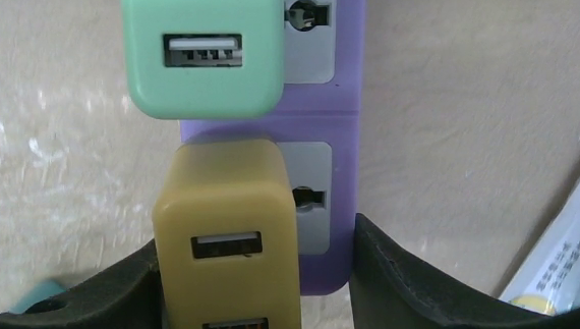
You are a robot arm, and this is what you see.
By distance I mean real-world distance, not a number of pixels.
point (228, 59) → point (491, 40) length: 102 millimeters
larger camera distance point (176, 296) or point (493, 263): point (493, 263)
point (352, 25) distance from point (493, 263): 112 millimeters
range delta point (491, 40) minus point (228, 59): 62 millimeters
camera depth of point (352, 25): 107 millimeters
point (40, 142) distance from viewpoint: 148 millimeters
